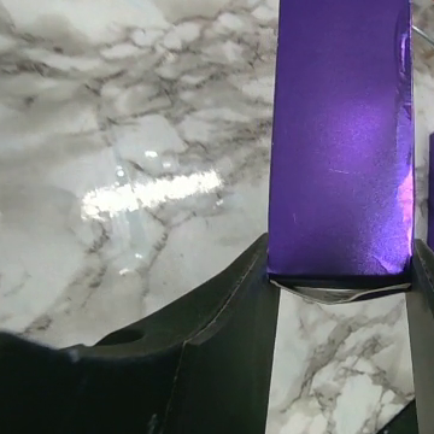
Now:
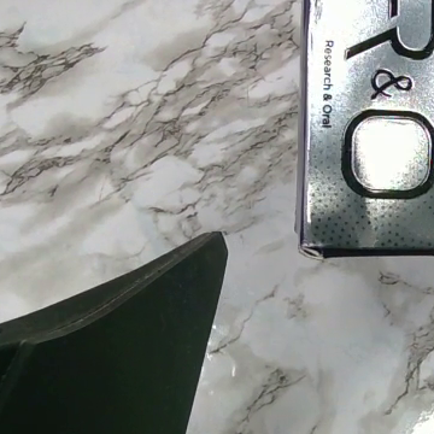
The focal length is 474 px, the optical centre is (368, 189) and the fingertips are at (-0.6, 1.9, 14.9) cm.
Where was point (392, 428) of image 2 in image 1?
[283, 425]
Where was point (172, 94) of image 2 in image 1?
[177, 53]
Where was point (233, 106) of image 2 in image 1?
[227, 93]
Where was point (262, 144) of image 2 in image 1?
[242, 140]
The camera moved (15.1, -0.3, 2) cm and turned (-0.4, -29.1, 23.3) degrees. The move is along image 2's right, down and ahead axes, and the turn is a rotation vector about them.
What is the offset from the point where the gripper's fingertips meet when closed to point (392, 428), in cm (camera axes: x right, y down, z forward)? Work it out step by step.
Match in image 1: (283, 425)
Lens distortion: small
Corrected for the turn = (283, 425) rotated by (0.4, 29.1, -23.3) degrees = (637, 407)
Disparity in x = 637 - 392 = 245 px
Pixels from centre = 637 - 368 = 269 px
Depth = (focal length * move right - pixels from centre * move ahead) / disparity = (474 * 15.1 - 269 * 2) / 245 = (7157.4 - 538) / 245 = 6619.4 / 245 = 27.0 cm
Right of the camera ~ 1.4 cm
Down from the camera ~ 13.8 cm
From the fingertips = (right, down, depth) - fingertips = (1.4, 13.8, 27.0) - (-0.6, 1.9, 14.9) = (2.0, 11.9, 12.1) cm
If I closed now, would that point be between the fingertips? no
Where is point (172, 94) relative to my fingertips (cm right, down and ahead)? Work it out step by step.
Match in image 1: (177, 53)
Lens distortion: small
Corrected for the turn = (177, 53) rotated by (0.4, 29.1, -23.3) degrees = (386, 94)
Disparity in x = 386 - 172 = 214 px
Pixels from centre = 386 - 368 = 18 px
Depth = (focal length * move right - pixels from centre * move ahead) / disparity = (474 * 15.1 - 18 * 2) / 214 = (7157.4 - 36) / 214 = 7121.4 / 214 = 33.3 cm
Right of the camera = (x - centre x) * depth / focal length = (172 - 368) * 33.3 / 474 = -13.8 cm
Down from the camera = (y - centre y) * depth / focal length = (94 - 189) * 33.3 / 474 = -6.7 cm
From the fingertips = (right, down, depth) - fingertips = (-13.8, -6.7, 33.3) - (-0.6, 1.9, 14.9) = (-13.2, -8.6, 18.4) cm
If I closed now, would that point be between the fingertips? no
